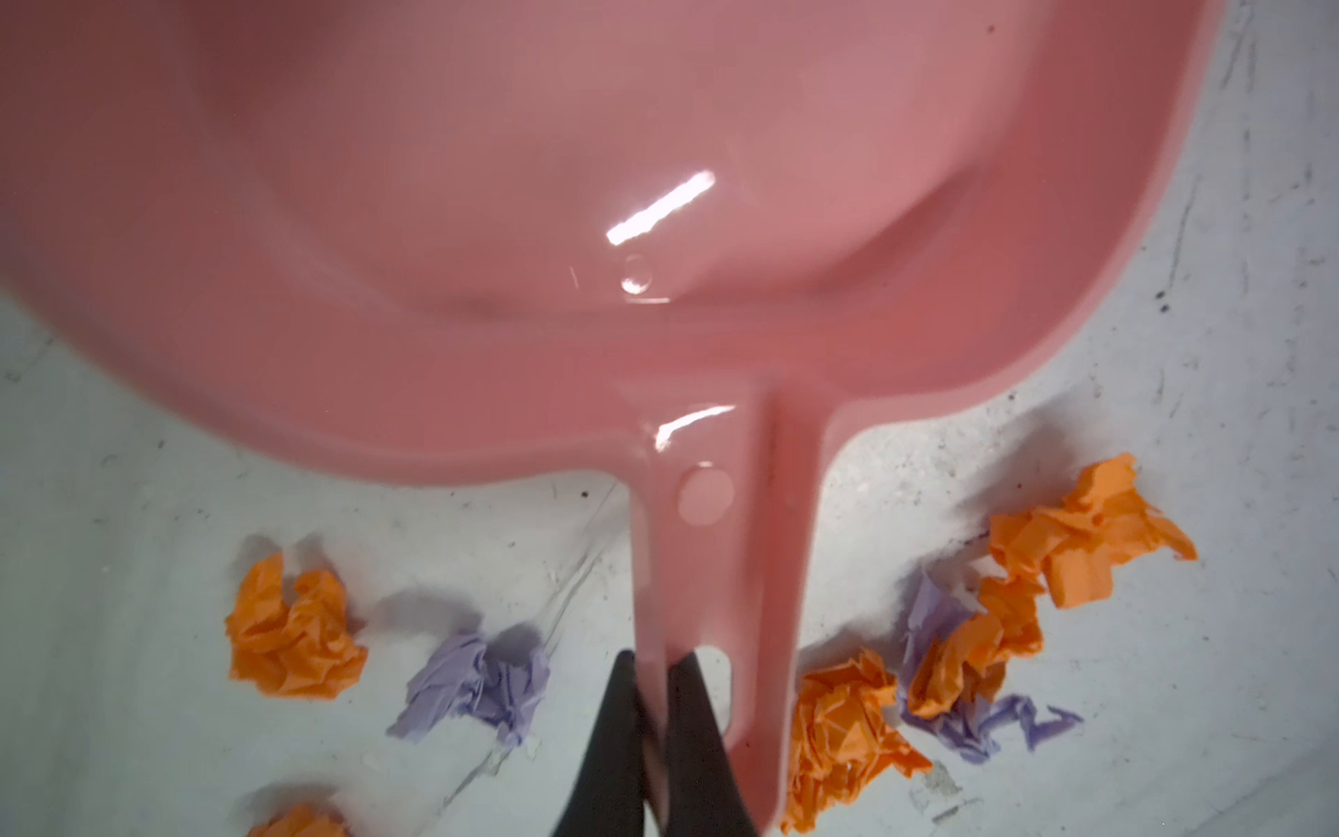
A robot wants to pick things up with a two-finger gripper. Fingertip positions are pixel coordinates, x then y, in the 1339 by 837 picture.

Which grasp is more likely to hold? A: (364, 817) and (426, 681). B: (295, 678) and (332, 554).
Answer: B

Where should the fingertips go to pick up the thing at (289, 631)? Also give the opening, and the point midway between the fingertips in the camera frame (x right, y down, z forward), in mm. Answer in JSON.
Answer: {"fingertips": [[218, 621], [401, 611]], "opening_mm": 54, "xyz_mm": [-100, 55, 136]}

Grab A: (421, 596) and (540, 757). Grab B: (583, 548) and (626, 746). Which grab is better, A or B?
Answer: A

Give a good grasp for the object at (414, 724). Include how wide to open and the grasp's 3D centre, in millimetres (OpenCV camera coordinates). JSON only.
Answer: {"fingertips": [[399, 622], [577, 720]], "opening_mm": 60, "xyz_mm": [-49, 72, 140]}

